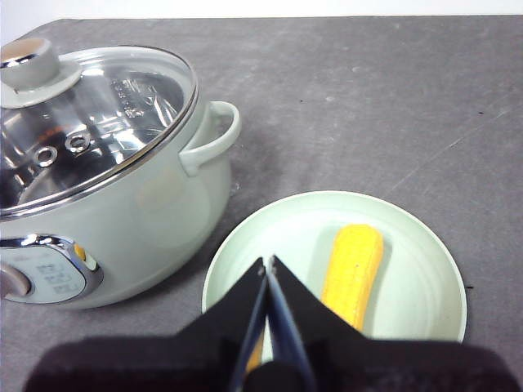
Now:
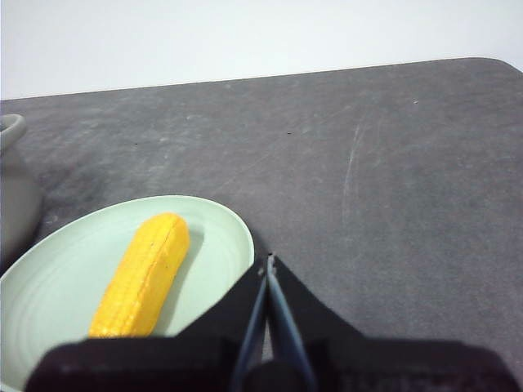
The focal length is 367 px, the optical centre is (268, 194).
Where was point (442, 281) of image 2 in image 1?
out of view
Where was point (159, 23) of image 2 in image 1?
out of view
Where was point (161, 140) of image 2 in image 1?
[327, 99]
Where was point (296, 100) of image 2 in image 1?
[487, 59]
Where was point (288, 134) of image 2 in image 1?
[481, 114]
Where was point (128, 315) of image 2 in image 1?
hidden
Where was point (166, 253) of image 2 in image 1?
[369, 276]
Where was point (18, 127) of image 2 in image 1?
[237, 125]
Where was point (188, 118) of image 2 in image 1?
[354, 70]
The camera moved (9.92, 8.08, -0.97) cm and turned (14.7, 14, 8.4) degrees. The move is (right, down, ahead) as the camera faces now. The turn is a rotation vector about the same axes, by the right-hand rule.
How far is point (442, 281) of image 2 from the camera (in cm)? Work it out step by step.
Match in image 1: out of view, so can't triangulate
Depth ≈ 26.4 cm
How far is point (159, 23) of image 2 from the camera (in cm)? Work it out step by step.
Match in image 1: out of view, so can't triangulate
Depth ≈ 70.1 cm
